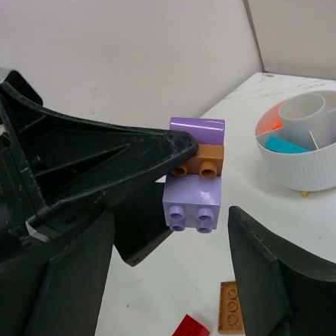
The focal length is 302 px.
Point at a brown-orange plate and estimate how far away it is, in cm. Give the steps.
Pixel: (230, 305)
Edges: (231, 281), (231, 334)
Size in pixels = 334 − 281 = 53 px
Physical size ≈ 6.4 cm
Depth = focal length × physical size ÷ size in pixels = 302 × 6.4 ÷ 53 = 36.5 cm
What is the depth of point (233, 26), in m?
0.747
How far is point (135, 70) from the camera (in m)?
0.664
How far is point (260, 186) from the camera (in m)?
0.510
